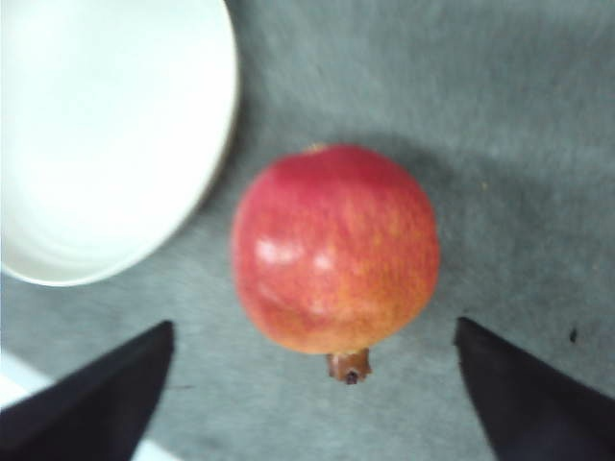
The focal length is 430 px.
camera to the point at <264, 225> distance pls 140 mm.
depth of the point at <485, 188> 188 mm.
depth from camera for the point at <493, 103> 189 mm.
